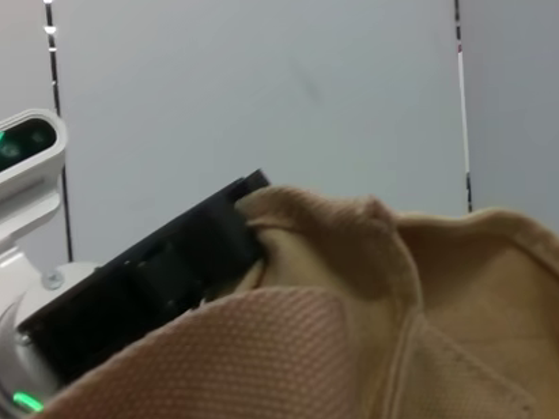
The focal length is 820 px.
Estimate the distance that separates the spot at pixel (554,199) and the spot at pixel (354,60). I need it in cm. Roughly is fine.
24 cm
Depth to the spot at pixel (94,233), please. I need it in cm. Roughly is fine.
76 cm
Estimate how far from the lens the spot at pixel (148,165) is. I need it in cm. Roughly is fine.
76 cm
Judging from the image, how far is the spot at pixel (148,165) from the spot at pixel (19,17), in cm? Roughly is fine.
17 cm
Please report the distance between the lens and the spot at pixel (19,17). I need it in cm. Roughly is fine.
74 cm
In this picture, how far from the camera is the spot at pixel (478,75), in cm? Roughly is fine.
81 cm
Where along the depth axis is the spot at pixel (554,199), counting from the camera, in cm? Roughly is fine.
72 cm
